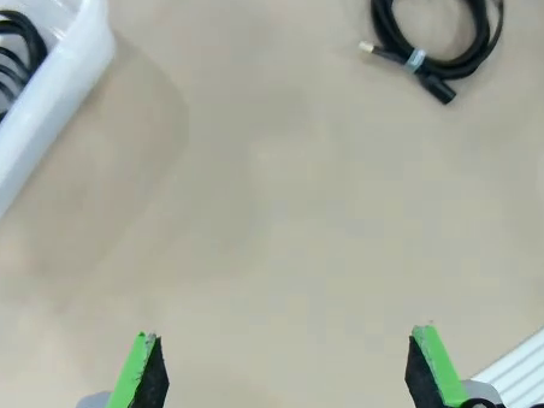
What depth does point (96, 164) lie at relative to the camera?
36.2 cm

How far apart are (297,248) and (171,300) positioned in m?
0.120

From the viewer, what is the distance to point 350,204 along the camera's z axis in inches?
14.59

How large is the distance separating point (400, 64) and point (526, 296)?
26.0 centimetres

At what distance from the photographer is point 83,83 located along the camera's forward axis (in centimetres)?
32.2

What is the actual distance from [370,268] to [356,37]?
20.5 centimetres

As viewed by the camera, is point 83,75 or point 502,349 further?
point 502,349

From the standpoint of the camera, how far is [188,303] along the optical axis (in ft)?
1.216

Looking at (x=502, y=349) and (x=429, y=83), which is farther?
(x=502, y=349)

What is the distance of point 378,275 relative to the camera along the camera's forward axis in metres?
0.374

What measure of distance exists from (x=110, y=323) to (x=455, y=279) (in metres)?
0.321

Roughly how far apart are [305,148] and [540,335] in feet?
1.539

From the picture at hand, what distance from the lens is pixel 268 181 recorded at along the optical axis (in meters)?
0.368

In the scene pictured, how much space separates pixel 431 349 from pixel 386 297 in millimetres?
267

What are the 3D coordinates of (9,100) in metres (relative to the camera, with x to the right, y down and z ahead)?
(-0.237, -0.096, 0.337)

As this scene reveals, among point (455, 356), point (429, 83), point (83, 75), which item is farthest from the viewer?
point (455, 356)

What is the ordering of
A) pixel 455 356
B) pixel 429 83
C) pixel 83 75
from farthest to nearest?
pixel 455 356 > pixel 429 83 > pixel 83 75

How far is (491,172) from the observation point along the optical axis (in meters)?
0.373

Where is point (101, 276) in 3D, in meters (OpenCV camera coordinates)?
(-0.153, 0.063, 0.367)

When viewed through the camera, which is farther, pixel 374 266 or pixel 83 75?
pixel 374 266

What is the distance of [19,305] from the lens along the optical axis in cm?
36.6

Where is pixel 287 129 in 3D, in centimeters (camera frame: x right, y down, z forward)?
(1.2, -6.3, 36.6)

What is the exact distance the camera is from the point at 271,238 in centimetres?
37.0
